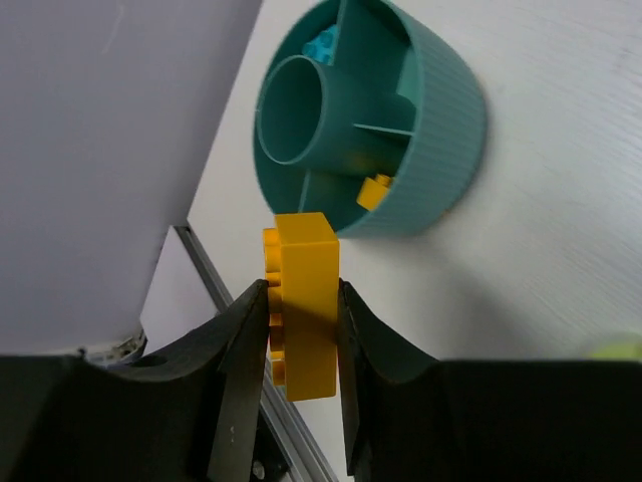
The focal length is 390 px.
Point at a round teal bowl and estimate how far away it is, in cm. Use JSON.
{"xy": [441, 121], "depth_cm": 20.5}
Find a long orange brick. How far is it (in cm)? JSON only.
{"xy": [306, 302], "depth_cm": 13.1}
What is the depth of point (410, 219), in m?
0.240
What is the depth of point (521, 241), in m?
0.248
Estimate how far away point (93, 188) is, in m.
0.524
